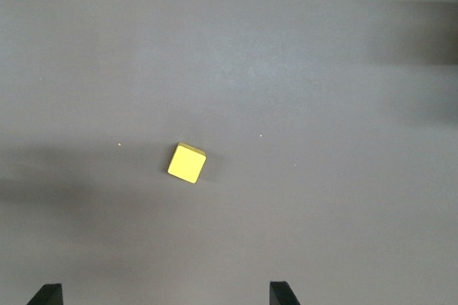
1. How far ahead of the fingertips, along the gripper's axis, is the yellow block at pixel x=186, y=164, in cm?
Along the gripper's pointing direction, the yellow block at pixel x=186, y=164 lies ahead of the fingertips by 40.5 cm.
